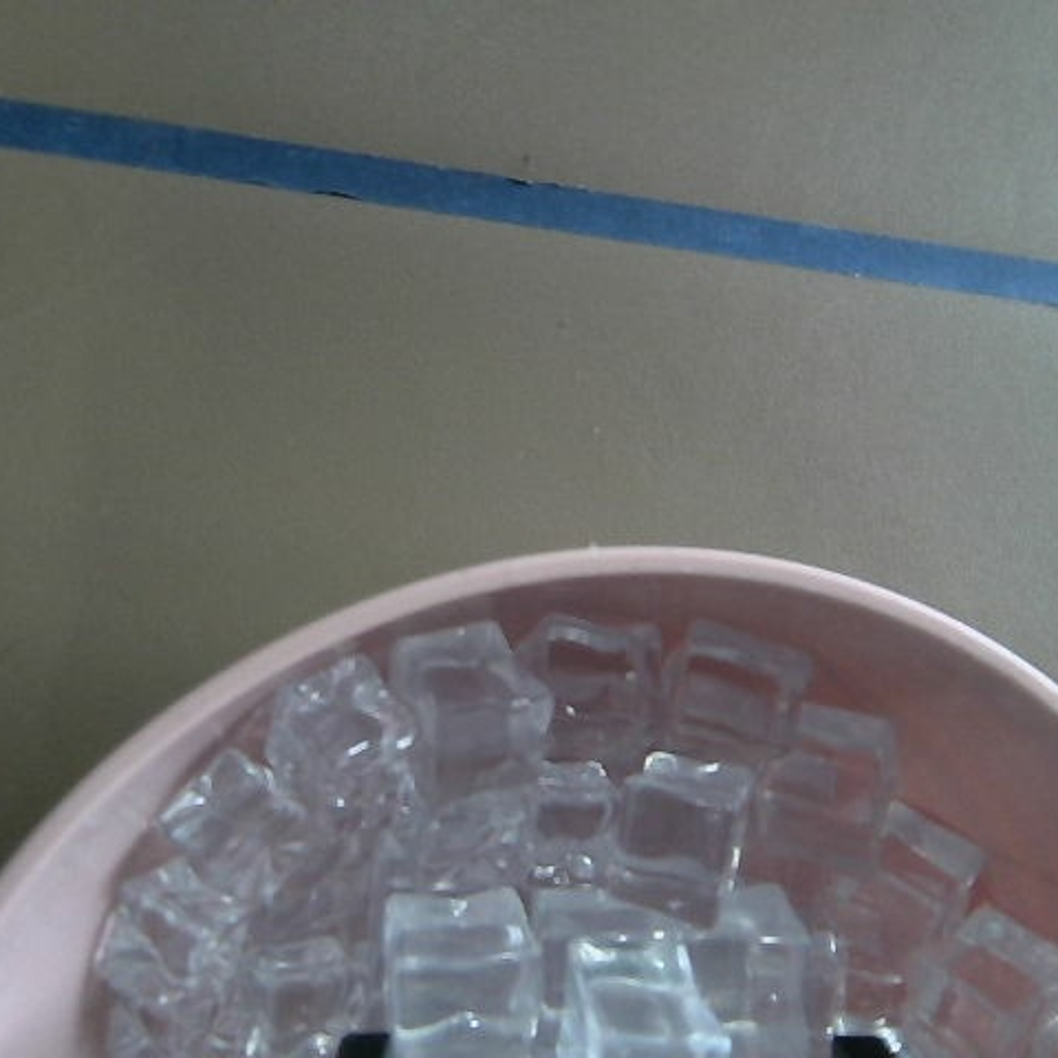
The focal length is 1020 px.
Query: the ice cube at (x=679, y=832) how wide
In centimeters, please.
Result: 2.4 cm
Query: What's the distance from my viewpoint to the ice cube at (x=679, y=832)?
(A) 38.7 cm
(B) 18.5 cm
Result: (B) 18.5 cm
